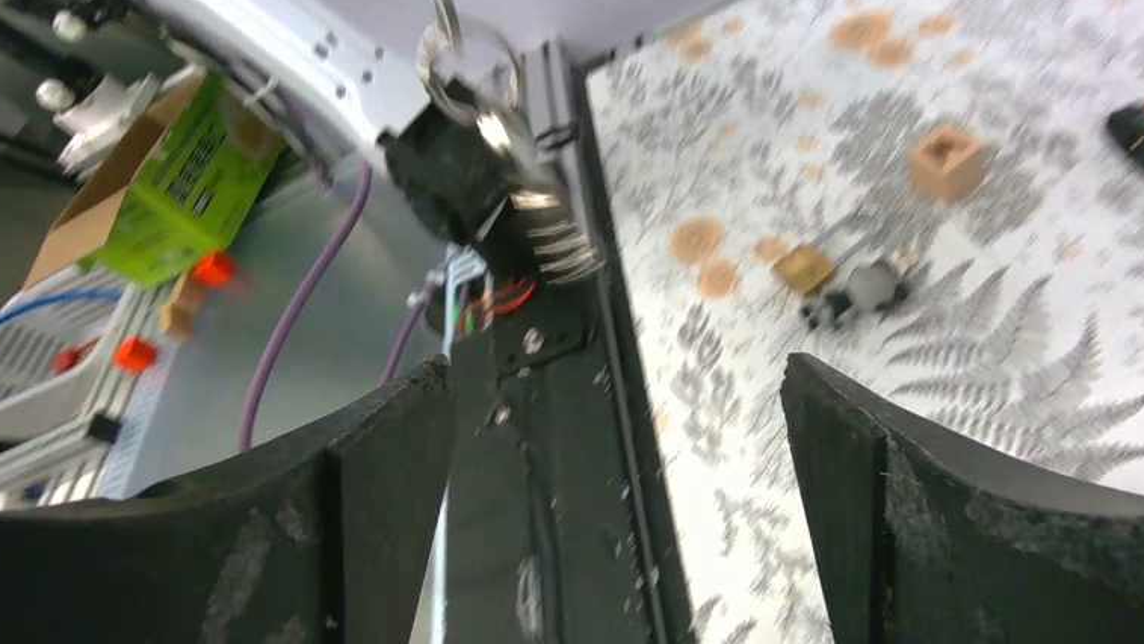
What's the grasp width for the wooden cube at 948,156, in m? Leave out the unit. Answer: 0.040
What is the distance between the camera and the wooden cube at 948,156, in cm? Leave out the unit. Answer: 36.9
